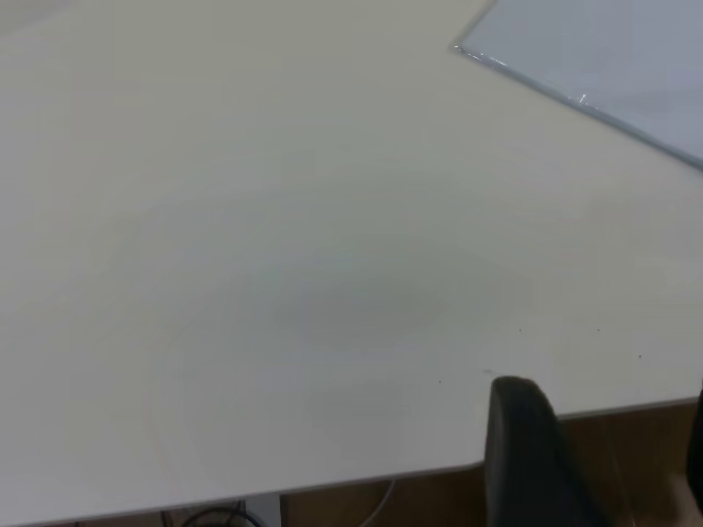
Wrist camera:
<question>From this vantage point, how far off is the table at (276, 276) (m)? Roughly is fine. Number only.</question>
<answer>0.52</answer>
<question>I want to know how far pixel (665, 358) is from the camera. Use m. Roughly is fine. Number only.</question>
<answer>0.47</answer>
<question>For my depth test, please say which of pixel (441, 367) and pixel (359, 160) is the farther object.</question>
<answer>pixel (359, 160)</answer>
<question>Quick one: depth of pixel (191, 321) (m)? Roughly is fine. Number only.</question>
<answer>0.51</answer>
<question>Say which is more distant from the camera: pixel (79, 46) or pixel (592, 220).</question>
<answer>pixel (79, 46)</answer>
